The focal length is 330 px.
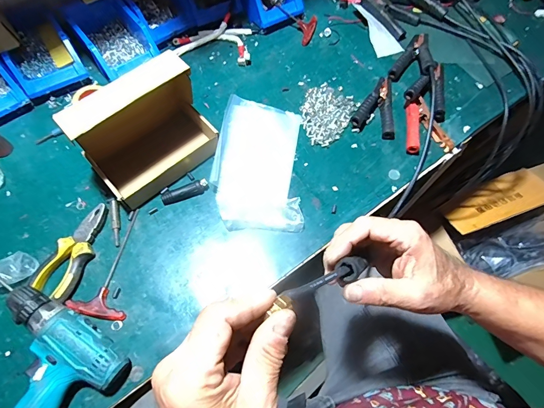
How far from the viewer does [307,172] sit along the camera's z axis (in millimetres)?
611

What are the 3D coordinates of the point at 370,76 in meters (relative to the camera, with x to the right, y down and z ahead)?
(0.212, -0.275, 0.713)

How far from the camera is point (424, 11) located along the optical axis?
30.60 inches

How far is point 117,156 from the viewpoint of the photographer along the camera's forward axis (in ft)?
2.05

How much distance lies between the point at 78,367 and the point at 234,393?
330mm

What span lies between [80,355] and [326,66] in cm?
67.9

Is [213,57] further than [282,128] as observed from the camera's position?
Yes

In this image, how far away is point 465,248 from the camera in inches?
45.37

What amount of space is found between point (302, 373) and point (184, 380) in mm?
1055

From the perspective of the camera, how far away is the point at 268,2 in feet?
2.49

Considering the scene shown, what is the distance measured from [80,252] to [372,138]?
0.55 m

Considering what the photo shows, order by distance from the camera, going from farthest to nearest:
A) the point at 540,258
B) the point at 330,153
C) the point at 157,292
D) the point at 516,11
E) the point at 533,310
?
1. the point at 540,258
2. the point at 516,11
3. the point at 330,153
4. the point at 157,292
5. the point at 533,310

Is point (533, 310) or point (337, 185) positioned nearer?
point (533, 310)

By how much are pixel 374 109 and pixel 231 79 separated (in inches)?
11.84

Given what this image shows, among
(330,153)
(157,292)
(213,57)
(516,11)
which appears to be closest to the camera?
(157,292)

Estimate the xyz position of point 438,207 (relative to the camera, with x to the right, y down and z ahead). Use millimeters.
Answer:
(520, 10, 1034)

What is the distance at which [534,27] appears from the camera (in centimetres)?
78.0

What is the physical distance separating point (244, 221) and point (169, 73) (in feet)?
0.84

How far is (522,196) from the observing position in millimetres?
1097

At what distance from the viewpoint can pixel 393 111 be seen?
2.213 ft

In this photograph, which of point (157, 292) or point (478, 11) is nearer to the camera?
point (157, 292)

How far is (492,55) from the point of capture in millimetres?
732

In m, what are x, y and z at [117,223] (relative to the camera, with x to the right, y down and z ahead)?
(-0.258, 0.033, 0.555)
